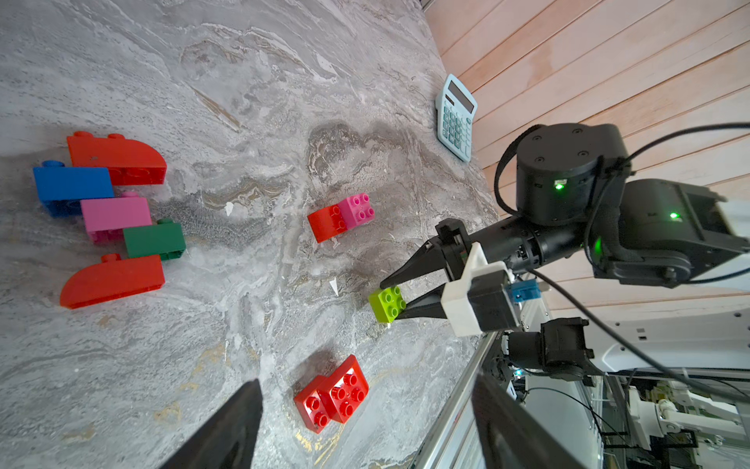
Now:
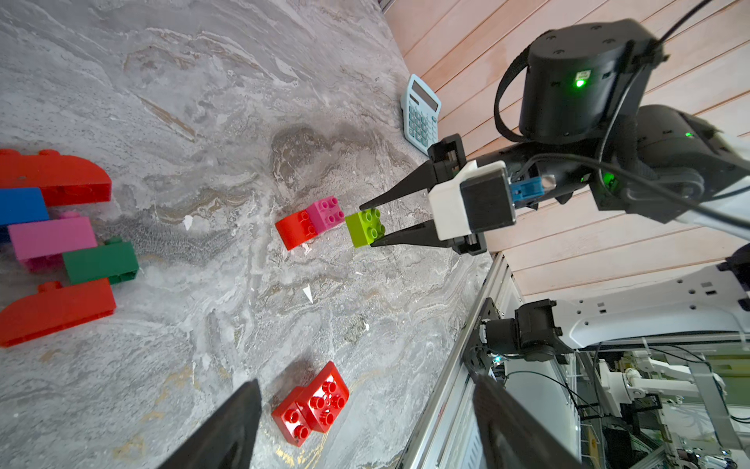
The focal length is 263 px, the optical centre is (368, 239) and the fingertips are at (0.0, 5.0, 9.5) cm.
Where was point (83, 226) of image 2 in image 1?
[140, 205]
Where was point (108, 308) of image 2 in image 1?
[157, 283]
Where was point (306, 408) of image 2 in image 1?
[327, 397]
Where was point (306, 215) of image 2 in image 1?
[337, 210]
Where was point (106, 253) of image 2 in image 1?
[159, 232]
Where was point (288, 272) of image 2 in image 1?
[317, 264]
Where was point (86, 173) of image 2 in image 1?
[146, 157]
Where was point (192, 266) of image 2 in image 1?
[230, 250]
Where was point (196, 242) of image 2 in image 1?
[235, 227]
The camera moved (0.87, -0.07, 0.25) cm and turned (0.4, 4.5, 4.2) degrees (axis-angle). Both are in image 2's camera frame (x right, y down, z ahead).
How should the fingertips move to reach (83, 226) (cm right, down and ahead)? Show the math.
Same point in image 1: (140, 205)
Lens distortion: small, but non-square pixels can throw off triangulation
Depth ≈ 16.2 cm
Right of the camera = (x − centre x) × depth / focal length = (83 − 368) × 16.2 / 263 = -17.6 cm
Down from the camera = (y − centre y) × depth / focal length = (226 − 239) × 16.2 / 263 = -0.8 cm
From the fingertips = (right, down, depth) − fingertips = (-17.6, -0.8, 16.2) − (0.0, 5.0, 9.5) = (-17.6, -5.8, 6.7) cm
Between the fingers? no
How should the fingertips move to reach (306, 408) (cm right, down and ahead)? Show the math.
Same point in image 1: (327, 397)
Lens distortion: small, but non-square pixels can throw off triangulation
Depth ≈ 22.3 cm
Right of the camera ≈ -5.2 cm
Down from the camera ≈ 13.3 cm
From the fingertips = (right, down, depth) − fingertips = (-5.2, 13.3, 22.3) − (0.0, 5.0, 9.5) = (-5.2, 8.3, 12.8) cm
Between the fingers? no
